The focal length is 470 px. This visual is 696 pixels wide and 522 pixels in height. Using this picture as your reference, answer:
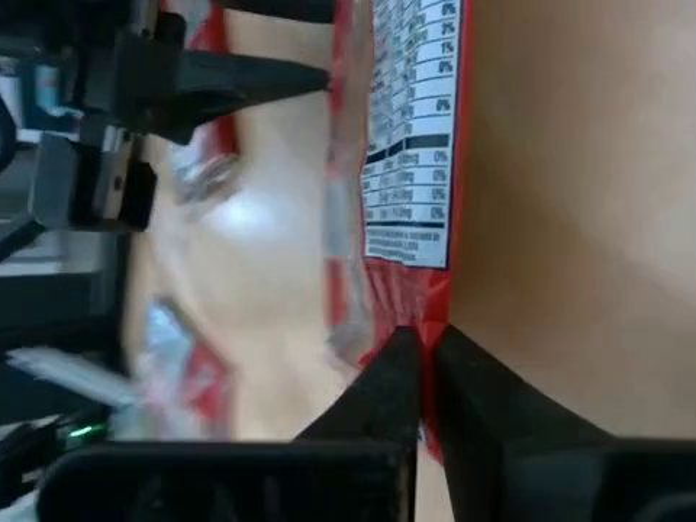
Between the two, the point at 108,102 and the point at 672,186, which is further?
the point at 108,102

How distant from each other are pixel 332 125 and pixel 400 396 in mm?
126

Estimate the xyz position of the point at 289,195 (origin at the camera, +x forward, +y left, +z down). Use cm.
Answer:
(23.6, 2.9, -3.3)

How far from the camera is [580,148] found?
114 millimetres

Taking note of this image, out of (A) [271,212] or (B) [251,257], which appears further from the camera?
(B) [251,257]

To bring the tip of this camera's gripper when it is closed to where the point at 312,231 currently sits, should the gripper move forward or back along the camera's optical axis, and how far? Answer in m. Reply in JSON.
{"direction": "forward", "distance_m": 0.110}

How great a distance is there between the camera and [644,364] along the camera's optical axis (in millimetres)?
103

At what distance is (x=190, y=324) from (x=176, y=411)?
6.4 cm

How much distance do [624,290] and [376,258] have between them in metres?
0.059

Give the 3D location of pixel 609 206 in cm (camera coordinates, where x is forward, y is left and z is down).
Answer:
(10.8, -6.2, -1.3)

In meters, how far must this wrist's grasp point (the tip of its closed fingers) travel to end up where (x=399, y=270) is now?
0.017

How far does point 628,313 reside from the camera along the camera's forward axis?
10.5 centimetres

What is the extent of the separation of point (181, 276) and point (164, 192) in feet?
0.282

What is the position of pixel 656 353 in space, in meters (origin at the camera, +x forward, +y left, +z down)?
(0.101, -0.069, 0.021)

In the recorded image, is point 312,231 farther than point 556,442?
Yes

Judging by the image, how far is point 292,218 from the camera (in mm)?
234

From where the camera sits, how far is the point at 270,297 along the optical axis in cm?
25.6

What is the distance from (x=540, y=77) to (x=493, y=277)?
5.6 centimetres

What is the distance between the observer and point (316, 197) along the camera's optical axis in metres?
0.214

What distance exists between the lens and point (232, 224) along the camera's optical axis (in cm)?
29.6

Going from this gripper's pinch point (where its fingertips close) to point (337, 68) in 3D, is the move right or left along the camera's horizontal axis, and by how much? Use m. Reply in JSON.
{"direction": "left", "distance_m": 0.020}

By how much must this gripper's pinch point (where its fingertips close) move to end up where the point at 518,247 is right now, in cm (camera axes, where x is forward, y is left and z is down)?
(2.1, -3.2, -2.3)

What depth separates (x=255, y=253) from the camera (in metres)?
0.270

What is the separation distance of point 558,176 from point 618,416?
0.200 ft

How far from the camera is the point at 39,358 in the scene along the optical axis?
521 millimetres

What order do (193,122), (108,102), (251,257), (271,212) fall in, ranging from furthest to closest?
1. (251,257)
2. (271,212)
3. (193,122)
4. (108,102)

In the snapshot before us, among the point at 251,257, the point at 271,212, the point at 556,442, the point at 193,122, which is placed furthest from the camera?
the point at 251,257
